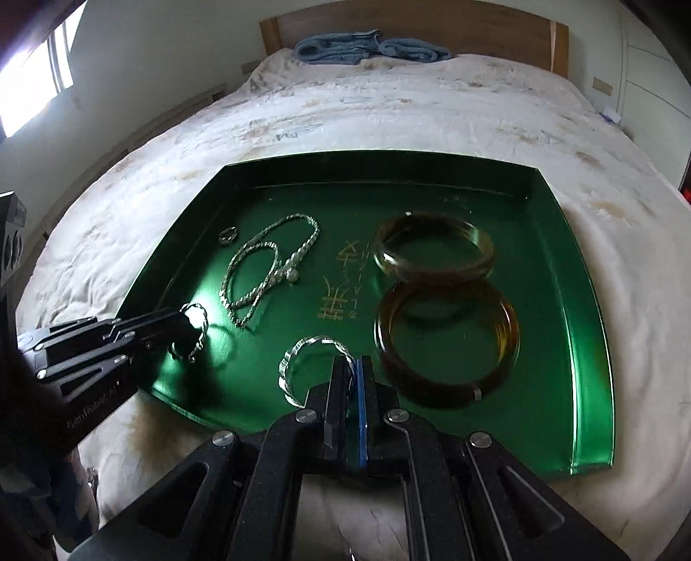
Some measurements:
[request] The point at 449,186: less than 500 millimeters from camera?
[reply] yes
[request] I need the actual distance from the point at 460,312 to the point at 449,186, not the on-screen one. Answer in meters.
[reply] My estimate is 0.124 meters.
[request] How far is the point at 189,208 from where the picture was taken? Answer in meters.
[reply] About 0.196 meters.
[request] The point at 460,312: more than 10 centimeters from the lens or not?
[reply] yes
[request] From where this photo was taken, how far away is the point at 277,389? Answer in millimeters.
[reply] Approximately 126 millimeters.
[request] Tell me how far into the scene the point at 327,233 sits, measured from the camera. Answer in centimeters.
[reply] That's 18.8 centimeters.
